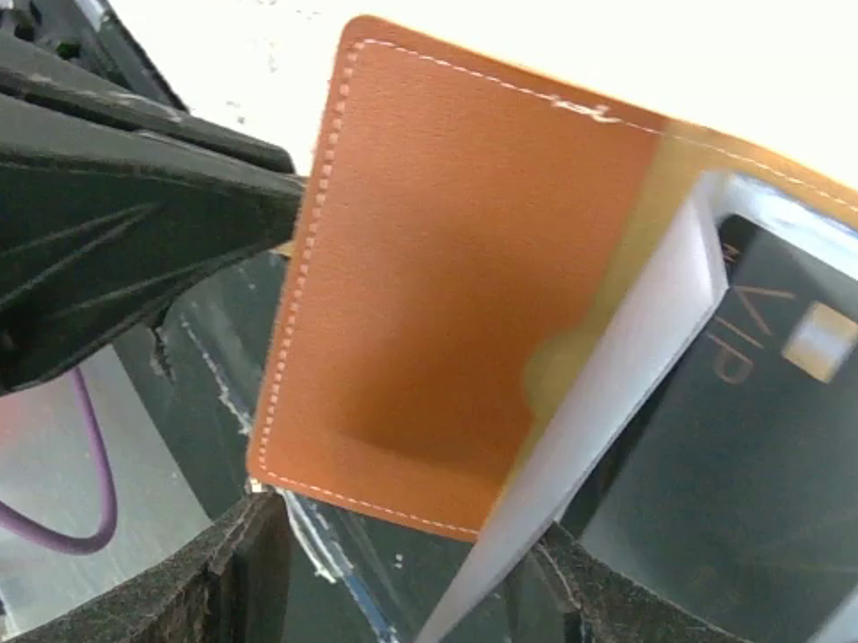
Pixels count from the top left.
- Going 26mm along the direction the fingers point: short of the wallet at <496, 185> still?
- yes
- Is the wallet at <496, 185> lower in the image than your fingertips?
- no
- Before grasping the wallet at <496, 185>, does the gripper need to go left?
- no
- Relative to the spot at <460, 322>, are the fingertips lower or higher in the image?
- lower
